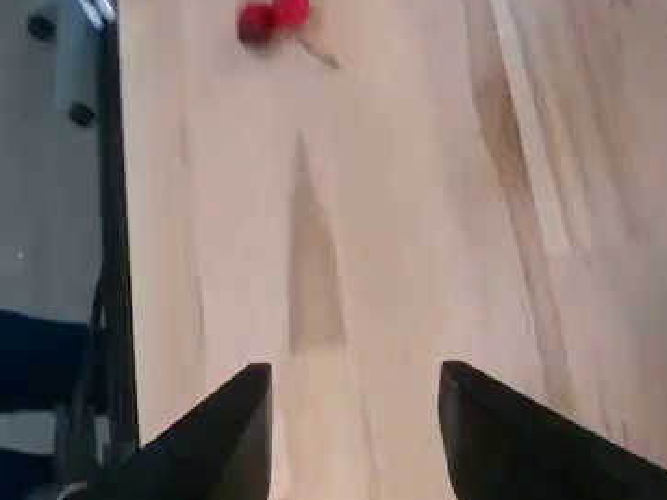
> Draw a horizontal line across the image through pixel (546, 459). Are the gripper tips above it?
Yes.
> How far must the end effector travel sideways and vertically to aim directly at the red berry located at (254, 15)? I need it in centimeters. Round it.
Jog 4 cm left and 8 cm up.
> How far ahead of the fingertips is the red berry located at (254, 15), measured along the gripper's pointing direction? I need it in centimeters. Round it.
The red berry located at (254, 15) is 25 cm ahead.
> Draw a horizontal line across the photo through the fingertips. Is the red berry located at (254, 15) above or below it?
The red berry located at (254, 15) appears above the fingertips in the photo.
